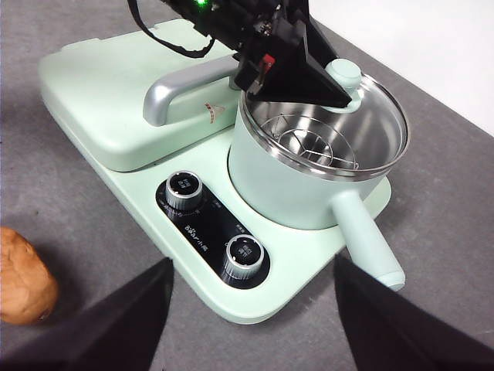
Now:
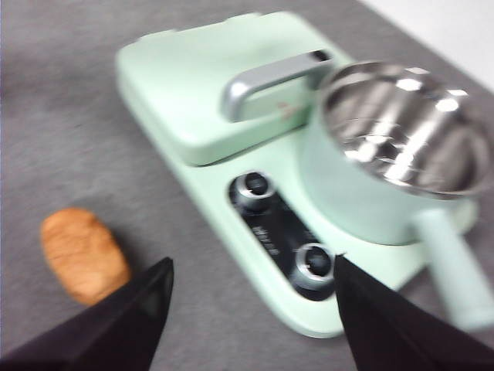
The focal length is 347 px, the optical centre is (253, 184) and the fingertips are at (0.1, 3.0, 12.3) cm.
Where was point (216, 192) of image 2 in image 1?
[146, 195]
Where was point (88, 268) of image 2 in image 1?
[12, 285]
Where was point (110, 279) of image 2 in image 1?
[36, 293]
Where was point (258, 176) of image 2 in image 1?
[186, 176]
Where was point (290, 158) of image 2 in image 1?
[221, 157]
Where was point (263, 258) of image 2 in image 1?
[195, 255]
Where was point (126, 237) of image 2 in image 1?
[56, 252]
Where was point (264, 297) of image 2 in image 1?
[198, 293]
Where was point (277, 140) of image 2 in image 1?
[207, 140]
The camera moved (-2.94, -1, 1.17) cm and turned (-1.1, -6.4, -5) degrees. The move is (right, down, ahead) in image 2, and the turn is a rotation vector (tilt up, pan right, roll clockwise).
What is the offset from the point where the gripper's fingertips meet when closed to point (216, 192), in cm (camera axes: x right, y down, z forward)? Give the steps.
Same point in image 1: (146, 195)
Lens distortion: small
Corrected for the turn = (146, 195) rotated by (1.1, 6.4, 5) degrees = (187, 181)
Shift in x = 187 - 216 = -29 px
Pixels from centre = 187 - 253 = -66 px
Depth = (focal length * move right - pixels from centre * move ahead) / shift = (347 * (-2.94) - (-66) * 1.17) / (-29) = (-1020.18 - (-77.22)) / (-29) = -942.96 / (-29) = 32.5 cm
Right of the camera = (x - centre x) * depth / focal length = (216 - 253) * 32.5 / 347 = -3.5 cm
Down from the camera = (y - centre y) * depth / focal length = (192 - 184) * 32.5 / 347 = 0.7 cm
From the fingertips = (right, down, depth) - fingertips = (-3.5, 0.7, 32.5) - (0.1, 3.0, 12.3) = (-3.6, -2.3, 20.2) cm
Would closing now pinch that exact spot? no
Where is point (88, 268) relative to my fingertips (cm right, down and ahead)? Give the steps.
Same point in image 1: (12, 285)
Lens distortion: small
Corrected for the turn = (12, 285) rotated by (1.1, 6.4, 5) degrees = (60, 253)
Shift in x = 60 - 88 = -28 px
Pixels from centre = 60 - 253 = -193 px
Depth = (focal length * move right - pixels from centre * move ahead) / shift = (347 * (-2.94) - (-193) * 1.17) / (-28) = (-1020.18 - (-225.81)) / (-28) = -794.37 / (-28) = 28.4 cm
Right of the camera = (x - centre x) * depth / focal length = (88 - 253) * 28.4 / 347 = -13.5 cm
Down from the camera = (y - centre y) * depth / focal length = (268 - 184) * 28.4 / 347 = 6.9 cm
From the fingertips = (right, down, depth) - fingertips = (-13.5, 6.9, 28.4) - (0.1, 3.0, 12.3) = (-13.6, 3.9, 16.1) cm
Would closing now pinch that exact spot? no
